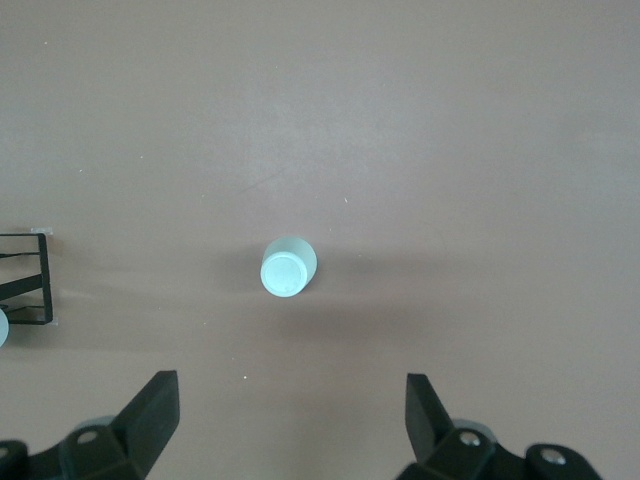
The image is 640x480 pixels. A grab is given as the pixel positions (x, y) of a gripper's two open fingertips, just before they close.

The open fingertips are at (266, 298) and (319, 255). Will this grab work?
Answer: Yes

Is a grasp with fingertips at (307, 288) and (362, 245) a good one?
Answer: No

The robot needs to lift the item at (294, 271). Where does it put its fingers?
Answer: [[260, 252], [316, 279]]

